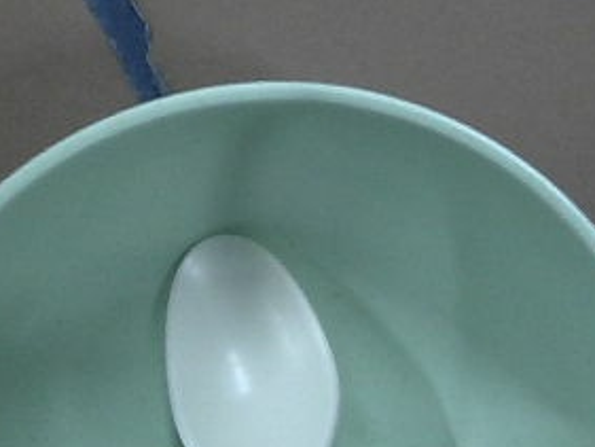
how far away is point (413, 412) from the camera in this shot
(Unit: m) 0.206
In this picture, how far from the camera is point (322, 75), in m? 0.210
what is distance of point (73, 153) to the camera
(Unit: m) 0.158
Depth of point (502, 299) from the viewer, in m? 0.188
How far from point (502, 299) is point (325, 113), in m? 0.054
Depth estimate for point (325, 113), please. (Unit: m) 0.164
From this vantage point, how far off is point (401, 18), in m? 0.210
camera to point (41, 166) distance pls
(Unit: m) 0.158
